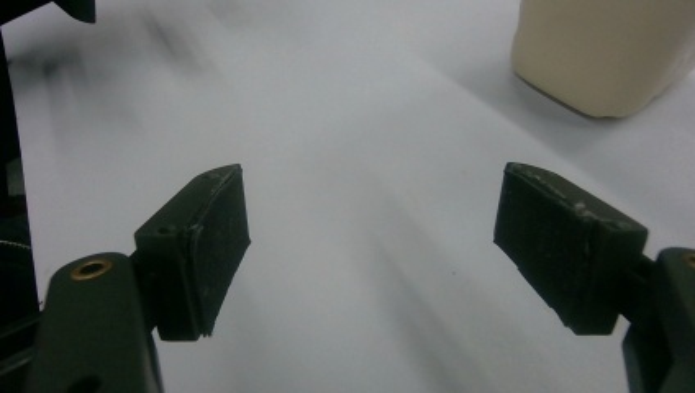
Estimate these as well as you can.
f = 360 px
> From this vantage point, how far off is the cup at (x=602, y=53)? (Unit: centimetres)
18 centimetres
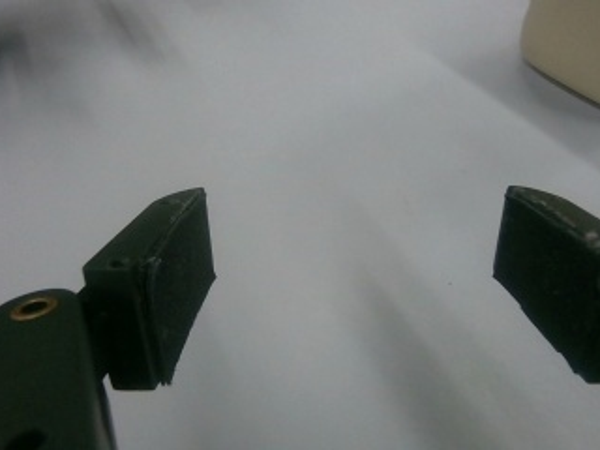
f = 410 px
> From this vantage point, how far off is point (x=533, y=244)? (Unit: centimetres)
9 centimetres
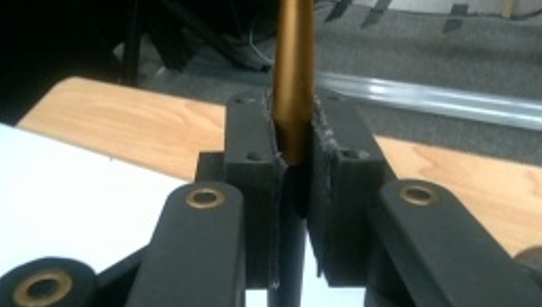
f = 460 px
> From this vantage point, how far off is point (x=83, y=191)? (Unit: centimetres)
40 centimetres
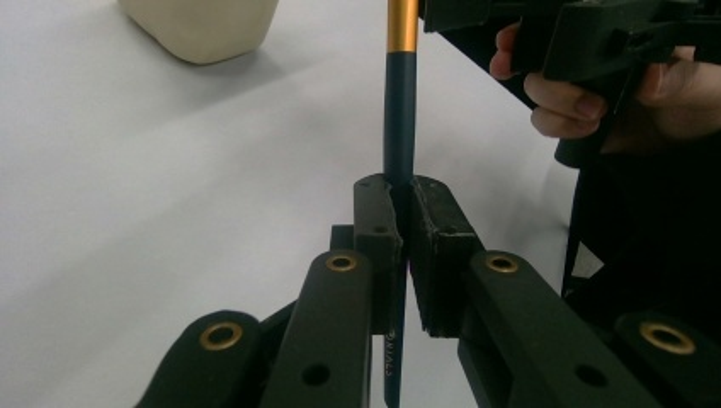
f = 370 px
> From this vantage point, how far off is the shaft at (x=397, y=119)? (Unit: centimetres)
9 centimetres
